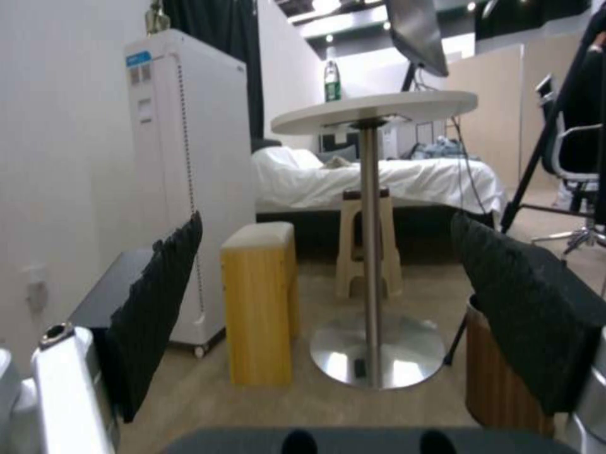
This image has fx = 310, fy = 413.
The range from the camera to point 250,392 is 1.07 m.
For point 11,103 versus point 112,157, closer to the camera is point 11,103.
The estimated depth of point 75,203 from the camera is 1.37 m.
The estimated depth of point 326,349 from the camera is 1.25 m.
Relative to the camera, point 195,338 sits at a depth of 1.28 m.
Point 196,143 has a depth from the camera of 1.24 m.
